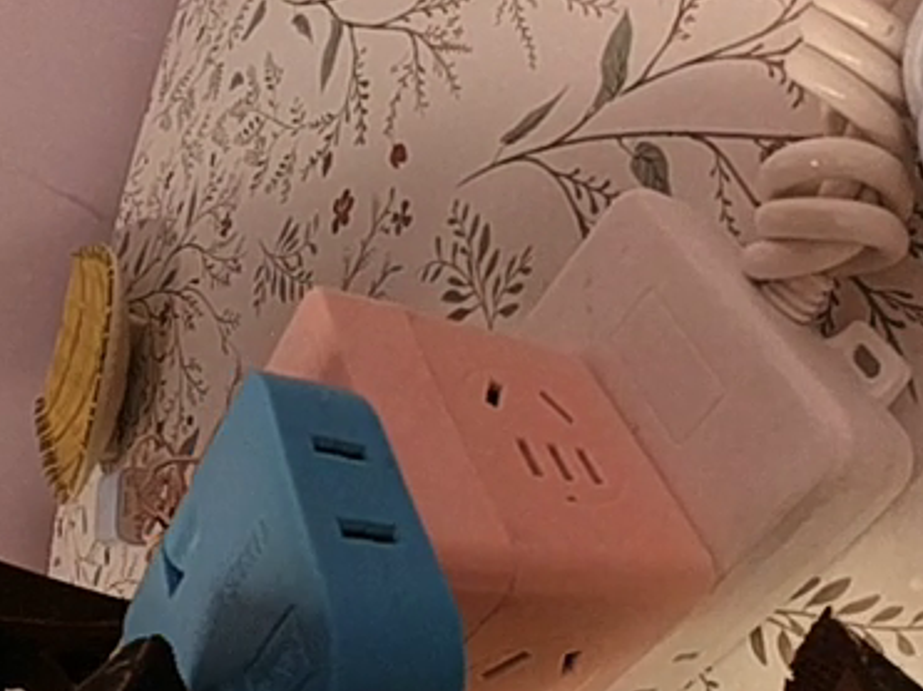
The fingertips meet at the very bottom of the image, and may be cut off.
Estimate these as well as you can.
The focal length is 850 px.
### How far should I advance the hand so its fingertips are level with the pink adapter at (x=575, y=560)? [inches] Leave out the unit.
0.9

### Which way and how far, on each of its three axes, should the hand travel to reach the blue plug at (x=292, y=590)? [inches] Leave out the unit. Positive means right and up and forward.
[-0.8, 0.8, -0.1]

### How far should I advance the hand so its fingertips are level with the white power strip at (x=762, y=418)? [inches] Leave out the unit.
1.7

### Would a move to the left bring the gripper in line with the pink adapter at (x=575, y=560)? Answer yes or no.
no

